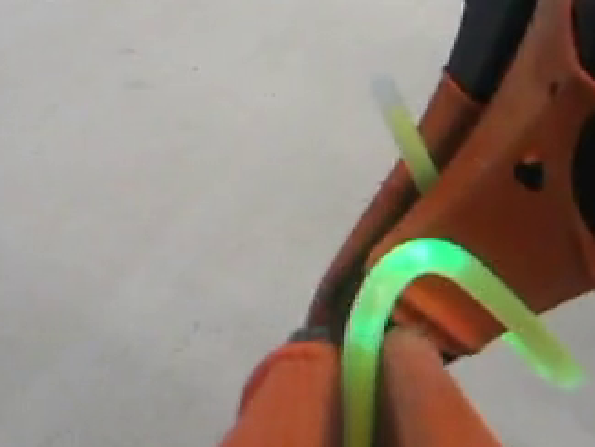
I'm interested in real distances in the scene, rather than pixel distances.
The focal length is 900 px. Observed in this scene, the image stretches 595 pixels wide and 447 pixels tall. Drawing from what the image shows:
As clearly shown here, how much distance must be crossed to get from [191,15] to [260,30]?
0.035 m

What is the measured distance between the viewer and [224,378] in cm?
34.1

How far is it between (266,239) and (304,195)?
27 millimetres

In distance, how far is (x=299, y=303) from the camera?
1.162 ft

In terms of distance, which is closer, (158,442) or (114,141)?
(158,442)

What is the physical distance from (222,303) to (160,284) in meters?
0.026

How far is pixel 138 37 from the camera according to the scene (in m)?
0.431

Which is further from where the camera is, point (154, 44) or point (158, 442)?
point (154, 44)

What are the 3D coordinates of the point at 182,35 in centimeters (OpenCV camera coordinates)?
(-5.5, -9.0, 43.2)

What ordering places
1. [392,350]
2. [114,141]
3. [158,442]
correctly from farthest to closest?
[114,141] → [158,442] → [392,350]

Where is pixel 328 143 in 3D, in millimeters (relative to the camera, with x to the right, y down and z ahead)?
(14, -35, 398)

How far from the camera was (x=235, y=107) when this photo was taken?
0.408 metres

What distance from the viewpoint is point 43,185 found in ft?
1.261

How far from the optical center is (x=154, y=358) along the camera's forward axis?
0.344m

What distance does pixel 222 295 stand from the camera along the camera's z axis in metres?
0.358

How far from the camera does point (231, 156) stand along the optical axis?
393mm

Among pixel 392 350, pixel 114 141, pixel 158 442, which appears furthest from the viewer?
pixel 114 141

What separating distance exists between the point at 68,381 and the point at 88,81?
14.6 centimetres

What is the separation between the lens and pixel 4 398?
333 mm

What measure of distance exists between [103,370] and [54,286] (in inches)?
1.64

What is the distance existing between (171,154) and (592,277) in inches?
9.82

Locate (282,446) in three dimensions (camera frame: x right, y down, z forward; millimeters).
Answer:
(-1, 21, 87)

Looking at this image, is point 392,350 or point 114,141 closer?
point 392,350
